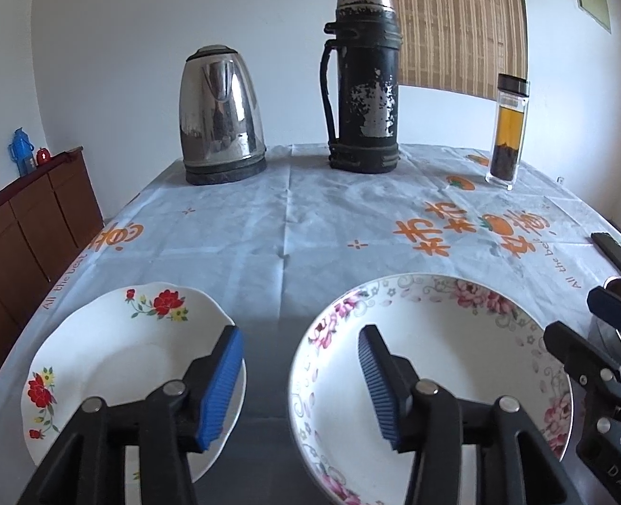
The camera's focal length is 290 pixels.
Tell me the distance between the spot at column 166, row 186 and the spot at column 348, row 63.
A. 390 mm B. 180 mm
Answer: A.
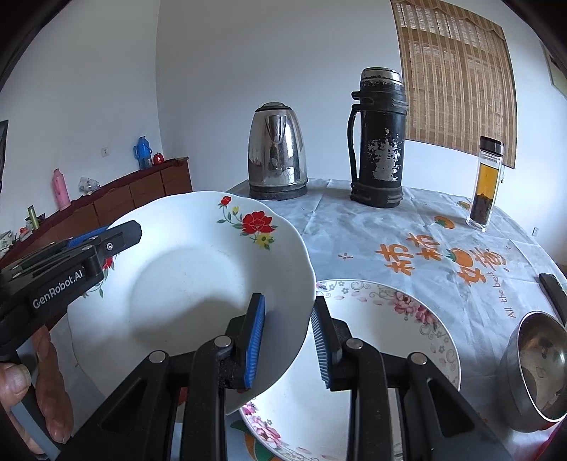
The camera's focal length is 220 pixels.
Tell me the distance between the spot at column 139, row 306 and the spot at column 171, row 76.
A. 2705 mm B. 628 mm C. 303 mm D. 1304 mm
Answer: A.
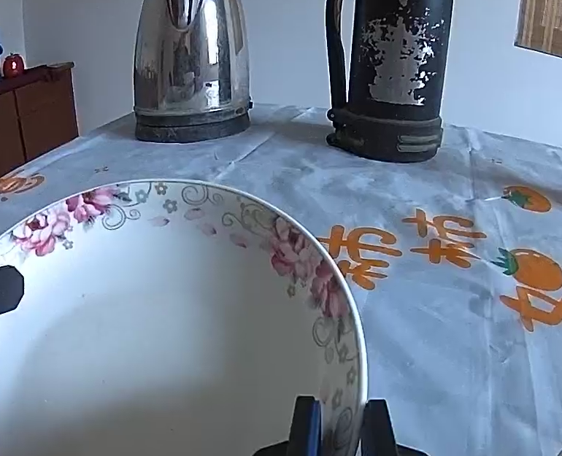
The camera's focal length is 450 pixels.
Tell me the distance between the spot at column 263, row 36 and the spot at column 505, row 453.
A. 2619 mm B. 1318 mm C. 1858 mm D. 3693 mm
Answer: C.
